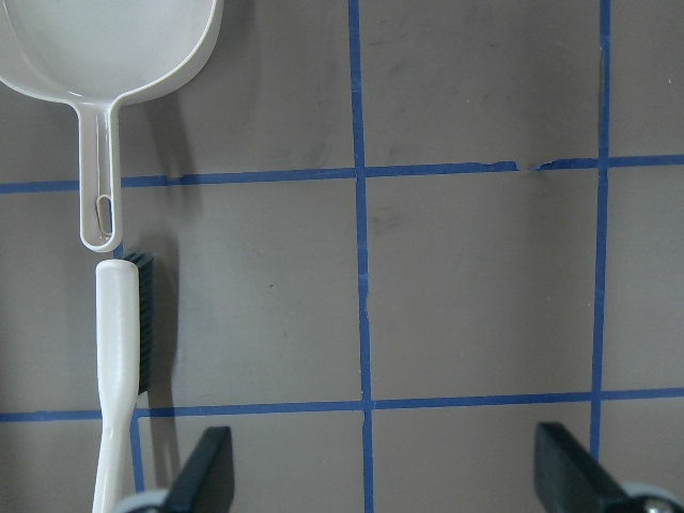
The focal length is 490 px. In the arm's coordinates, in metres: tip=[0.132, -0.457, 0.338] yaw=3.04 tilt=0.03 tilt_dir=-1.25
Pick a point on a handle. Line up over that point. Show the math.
Handle: at (98, 120)
Going straight down, the gripper lands at: (361, 292)
Error right in the picture ≈ -0.223 m
Error up in the picture ≈ 0.160 m
Picture right, in the arm's axes = (cos(yaw), sin(yaw)) = (cos(3.04), sin(3.04)) = (-0.995, 0.101)
Picture up, in the arm's axes = (-sin(yaw), cos(yaw)) = (-0.101, -0.995)
Move = error right * picture right + error up * picture up = -0.223 * (-0.995, 0.101) + 0.160 * (-0.101, -0.995) = (0.206, -0.182) m
Target = tip + move = (0.132, -0.457) + (0.206, -0.182) = (0.338, -0.639) m
Length of the move = sqrt(0.206^2 + (-0.182)^2) = 0.275 m
Lined up before moving (within 0.02 m)? 0.275 >= 0.02, so no
